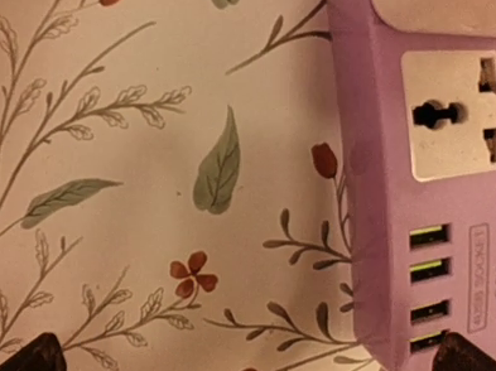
(1) In photo terms, if a rope tied to the pink adapter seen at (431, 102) is pulled rightwards, does the pink adapter move away from the centre or toward the centre?
Solution: Away from the centre
(2) If the arm reached for the image centre instead of the pink adapter, which way would it be off from the pink adapter, right or left?
Solution: Left
